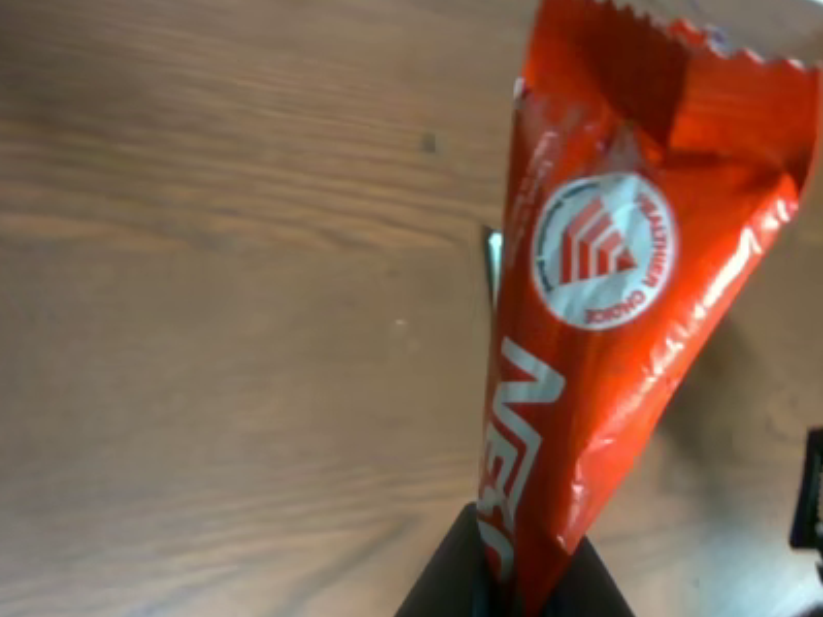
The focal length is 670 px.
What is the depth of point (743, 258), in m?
0.062
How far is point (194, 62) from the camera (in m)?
0.404
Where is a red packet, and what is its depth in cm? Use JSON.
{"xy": [663, 137], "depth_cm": 6.5}
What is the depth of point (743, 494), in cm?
64.8
